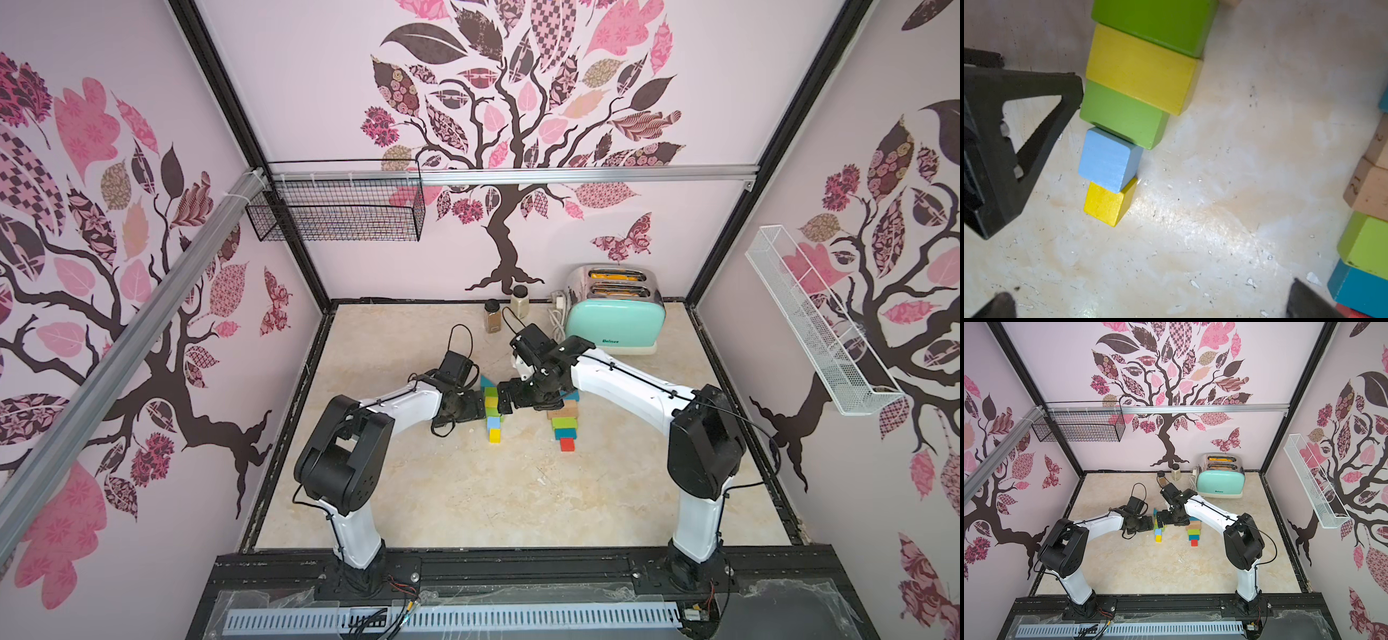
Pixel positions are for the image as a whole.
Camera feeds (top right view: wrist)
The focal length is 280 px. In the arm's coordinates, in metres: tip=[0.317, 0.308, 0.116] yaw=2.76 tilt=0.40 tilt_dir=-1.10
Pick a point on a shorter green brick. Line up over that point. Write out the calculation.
Shorter green brick: at (1123, 116)
Where the gripper would land: (1200, 194)
Error right in the image ~ -0.044 m
Error up in the image ~ 0.051 m
Image right, in the arm's axes = (cos(yaw), sin(yaw)) = (cos(2.76), sin(2.76)) = (-0.928, 0.372)
Image up, in the arm's axes = (-sin(yaw), cos(yaw)) = (-0.372, -0.928)
Move = error right * image right + error up * image up = -0.044 * (-0.928, 0.372) + 0.051 * (-0.372, -0.928) = (0.022, -0.064) m
Target = tip + move = (0.317, 0.308) + (0.022, -0.064) = (0.339, 0.244) m
Distance to move = sqrt(0.022**2 + (-0.064)**2) = 0.068 m
Lined up before the move (within 0.02 m)? 0.068 >= 0.02, so no
